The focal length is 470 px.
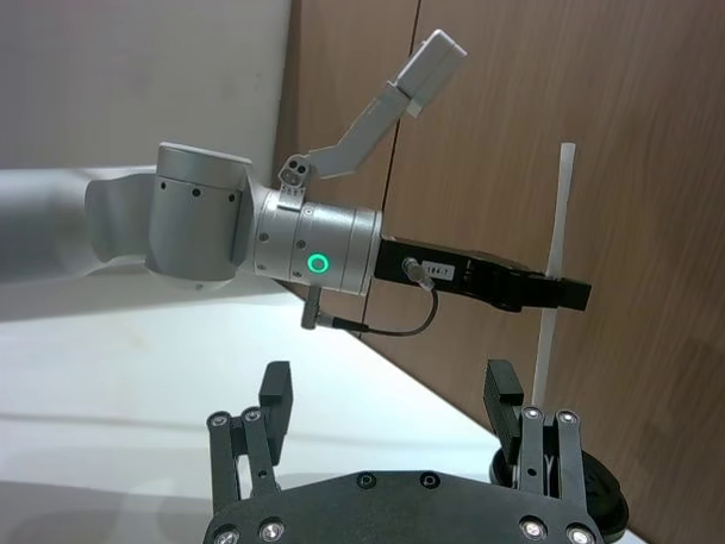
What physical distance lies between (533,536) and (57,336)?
65.5 cm

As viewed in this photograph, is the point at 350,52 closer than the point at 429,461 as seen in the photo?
No

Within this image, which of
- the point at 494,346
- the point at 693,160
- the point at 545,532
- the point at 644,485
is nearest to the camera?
the point at 545,532

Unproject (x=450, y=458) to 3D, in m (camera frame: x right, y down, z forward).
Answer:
(0.091, 0.194, 0.483)

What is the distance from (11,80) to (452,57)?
0.671 m

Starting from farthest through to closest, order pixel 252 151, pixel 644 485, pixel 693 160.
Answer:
1. pixel 252 151
2. pixel 644 485
3. pixel 693 160

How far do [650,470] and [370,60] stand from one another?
61.0cm

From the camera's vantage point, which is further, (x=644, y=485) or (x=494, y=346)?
(x=494, y=346)

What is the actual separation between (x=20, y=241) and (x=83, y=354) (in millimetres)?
348

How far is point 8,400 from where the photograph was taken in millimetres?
464

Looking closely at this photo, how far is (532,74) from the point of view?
48.4 cm

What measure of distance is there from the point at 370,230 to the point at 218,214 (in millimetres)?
95

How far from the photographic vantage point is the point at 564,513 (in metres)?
0.103

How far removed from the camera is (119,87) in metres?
0.728

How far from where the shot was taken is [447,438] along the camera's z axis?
20.43 inches

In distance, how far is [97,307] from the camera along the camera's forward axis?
27.18 inches

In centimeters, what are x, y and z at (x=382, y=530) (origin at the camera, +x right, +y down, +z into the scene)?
(0.4, 5.6, 10.0)

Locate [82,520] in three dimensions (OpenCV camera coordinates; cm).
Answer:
(-21.0, 18.7, 34.5)

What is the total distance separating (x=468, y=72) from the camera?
549 mm

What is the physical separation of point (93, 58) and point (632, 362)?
0.809 m

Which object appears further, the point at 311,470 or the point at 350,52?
the point at 350,52

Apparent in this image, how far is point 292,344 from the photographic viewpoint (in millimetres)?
680

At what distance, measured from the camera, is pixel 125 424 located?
1.490 feet
